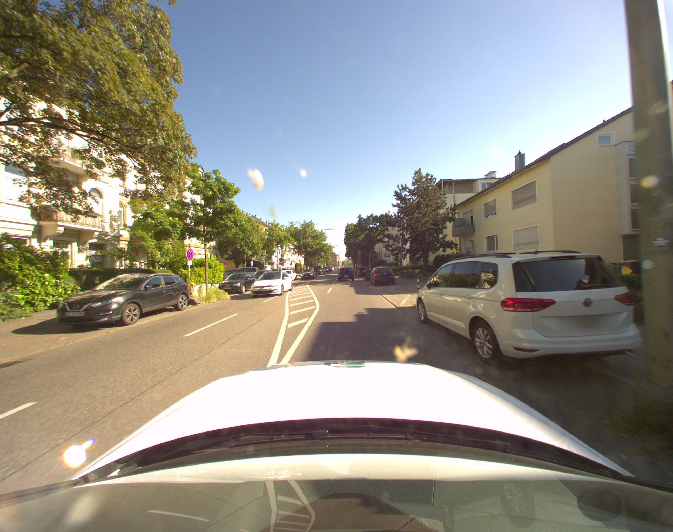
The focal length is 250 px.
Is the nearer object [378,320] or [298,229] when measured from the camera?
[378,320]

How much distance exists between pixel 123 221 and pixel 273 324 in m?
24.1

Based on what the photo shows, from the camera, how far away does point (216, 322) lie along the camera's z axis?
7.56 meters

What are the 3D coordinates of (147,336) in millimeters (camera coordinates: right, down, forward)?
(-4916, 1787, 6382)

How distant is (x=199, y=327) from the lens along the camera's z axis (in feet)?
23.0

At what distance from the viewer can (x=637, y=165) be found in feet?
7.13

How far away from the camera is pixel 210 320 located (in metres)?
8.02

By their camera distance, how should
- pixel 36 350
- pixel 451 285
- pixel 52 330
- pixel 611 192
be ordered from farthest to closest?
pixel 611 192, pixel 52 330, pixel 36 350, pixel 451 285

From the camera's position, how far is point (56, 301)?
10.3 meters

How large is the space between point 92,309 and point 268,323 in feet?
18.1

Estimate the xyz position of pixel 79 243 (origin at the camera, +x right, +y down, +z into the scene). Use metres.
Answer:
(-17.72, -1.41, 17.06)

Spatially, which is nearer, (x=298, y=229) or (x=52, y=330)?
(x=52, y=330)

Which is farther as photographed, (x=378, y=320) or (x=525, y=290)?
(x=378, y=320)

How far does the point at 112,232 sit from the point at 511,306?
26.0 m

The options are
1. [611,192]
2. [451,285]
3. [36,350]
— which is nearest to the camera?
[451,285]

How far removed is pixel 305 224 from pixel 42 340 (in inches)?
1872

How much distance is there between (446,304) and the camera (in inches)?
196

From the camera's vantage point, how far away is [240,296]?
16.2m

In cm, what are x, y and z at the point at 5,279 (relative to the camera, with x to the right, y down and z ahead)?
(-1196, 52, 897)

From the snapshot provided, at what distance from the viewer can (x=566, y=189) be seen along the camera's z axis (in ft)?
53.2

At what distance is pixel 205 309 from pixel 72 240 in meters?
14.0

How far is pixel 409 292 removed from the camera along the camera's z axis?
1405 cm

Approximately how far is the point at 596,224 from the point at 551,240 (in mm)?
2831
